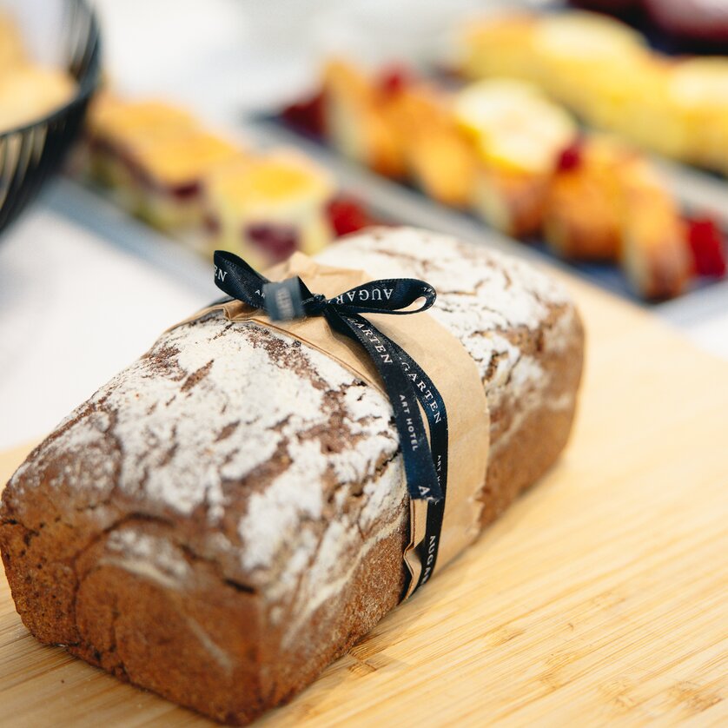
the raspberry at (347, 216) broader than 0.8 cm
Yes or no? Yes
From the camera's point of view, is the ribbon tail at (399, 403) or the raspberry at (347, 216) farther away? The raspberry
